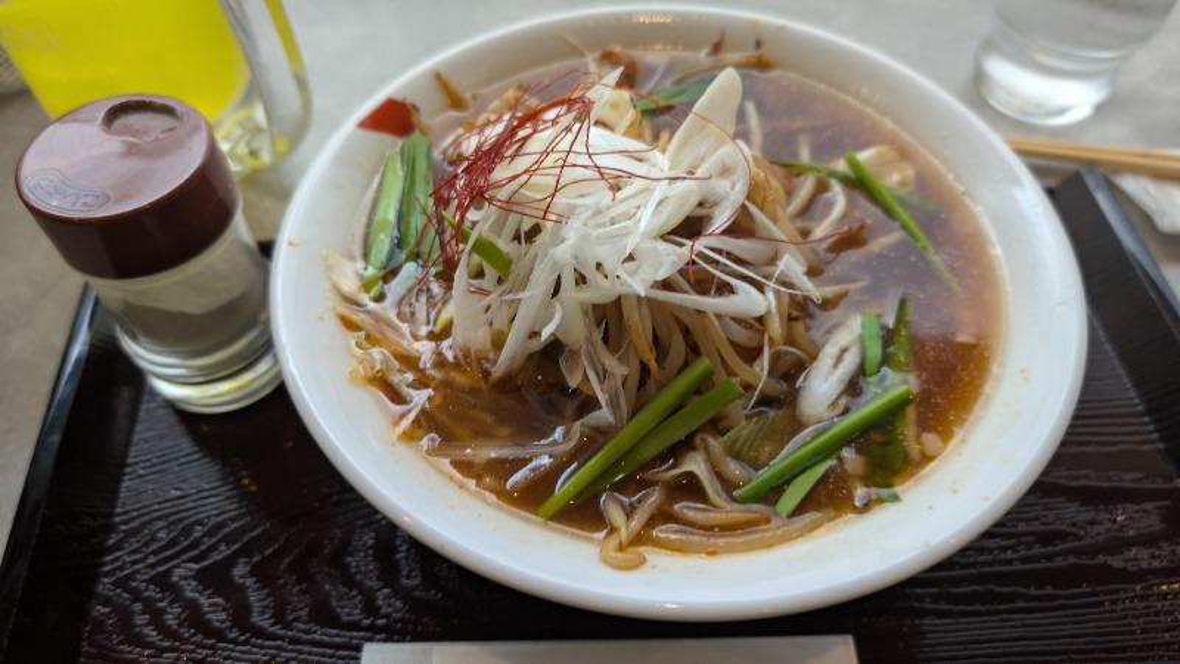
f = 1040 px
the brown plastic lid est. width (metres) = 0.054
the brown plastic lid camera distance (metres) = 0.253
